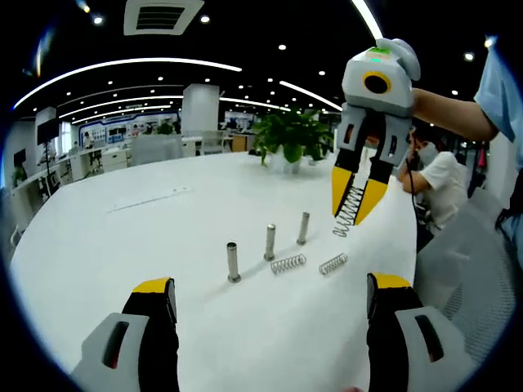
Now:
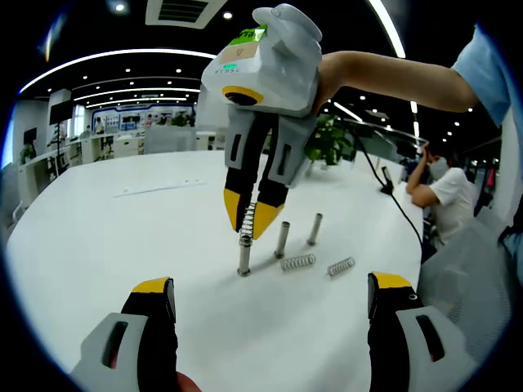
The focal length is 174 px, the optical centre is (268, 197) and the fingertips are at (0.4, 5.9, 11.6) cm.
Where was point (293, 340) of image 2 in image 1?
[288, 342]
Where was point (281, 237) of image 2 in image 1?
[269, 239]
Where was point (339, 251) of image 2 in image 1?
[330, 248]
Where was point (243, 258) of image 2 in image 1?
[232, 264]
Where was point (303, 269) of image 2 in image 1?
[294, 270]
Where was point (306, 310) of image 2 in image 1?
[299, 311]
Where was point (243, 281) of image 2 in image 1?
[234, 287]
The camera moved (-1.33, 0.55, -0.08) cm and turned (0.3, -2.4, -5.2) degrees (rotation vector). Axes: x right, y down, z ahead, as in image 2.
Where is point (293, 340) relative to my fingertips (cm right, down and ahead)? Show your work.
Same point in image 1: (288, 342)
Lens distortion: too large to triangulate
Estimated depth ≈ 13.1 cm
Right of the camera ≈ 2.6 cm
Down from the camera ≈ 14.6 cm
From the fingertips = (right, down, depth) - fingertips = (2.6, 14.6, 13.1) - (0.4, 5.9, 11.6) = (2.2, 8.7, 1.5) cm
Between the fingers? no
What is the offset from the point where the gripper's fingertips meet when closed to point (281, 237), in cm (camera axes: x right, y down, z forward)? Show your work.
Same point in image 1: (269, 239)
Lens distortion: small
Without the rotation = (269, 239) rotated by (-0.3, 2.4, 5.2) degrees = (272, 240)
Shift in x = 272 - 281 = -9 px, too small to triangulate
Estimated depth ≈ 24.3 cm
Right of the camera = (x - centre x) · depth / focal length = (281 - 268) · 24.3 / 174 = 1.8 cm
Down from the camera = (y - centre y) · depth / focal length = (237 - 197) · 24.3 / 174 = 5.6 cm
From the fingertips = (right, down, depth) - fingertips = (1.8, 5.6, 24.3) - (0.4, 5.9, 11.6) = (1.4, -0.3, 12.7) cm
Between the fingers? no
